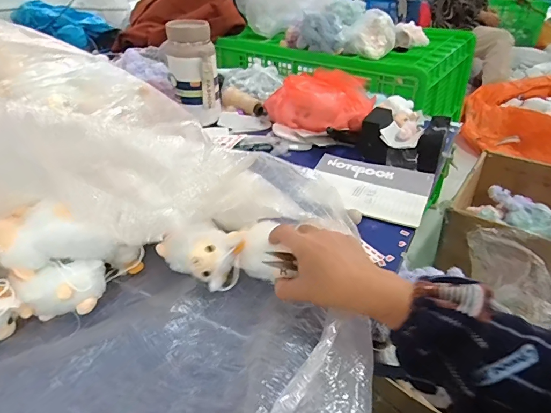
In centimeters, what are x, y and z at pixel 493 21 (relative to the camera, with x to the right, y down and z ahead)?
(136.5, -116.0, 238.7)

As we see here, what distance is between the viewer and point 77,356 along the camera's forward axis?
1.288 ft

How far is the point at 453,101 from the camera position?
3.973 ft

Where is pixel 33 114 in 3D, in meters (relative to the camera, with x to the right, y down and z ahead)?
(-0.195, -0.075, 0.342)

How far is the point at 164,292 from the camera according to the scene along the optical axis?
1.520 feet

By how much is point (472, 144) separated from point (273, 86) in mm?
1329

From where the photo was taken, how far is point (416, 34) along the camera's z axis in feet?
3.682

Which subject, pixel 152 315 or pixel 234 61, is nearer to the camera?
pixel 152 315

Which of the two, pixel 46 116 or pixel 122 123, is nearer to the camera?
pixel 46 116

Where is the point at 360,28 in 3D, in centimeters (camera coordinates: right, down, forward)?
(22.0, -46.1, 101.5)

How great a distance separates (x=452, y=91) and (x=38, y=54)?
106.9 cm

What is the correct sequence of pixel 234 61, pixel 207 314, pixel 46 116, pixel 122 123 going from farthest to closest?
1. pixel 234 61
2. pixel 122 123
3. pixel 207 314
4. pixel 46 116

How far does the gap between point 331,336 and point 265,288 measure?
14.6 cm

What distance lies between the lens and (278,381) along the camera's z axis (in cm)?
34.3

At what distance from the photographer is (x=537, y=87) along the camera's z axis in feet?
6.926

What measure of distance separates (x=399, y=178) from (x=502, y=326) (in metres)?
0.370

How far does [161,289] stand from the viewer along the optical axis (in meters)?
0.470

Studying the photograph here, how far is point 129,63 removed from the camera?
3.163ft

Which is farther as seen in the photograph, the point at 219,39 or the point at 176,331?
the point at 219,39

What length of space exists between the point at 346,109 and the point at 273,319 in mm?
522

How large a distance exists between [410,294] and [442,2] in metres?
2.482

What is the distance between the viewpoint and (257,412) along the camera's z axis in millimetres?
315

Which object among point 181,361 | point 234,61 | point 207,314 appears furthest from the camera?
point 234,61
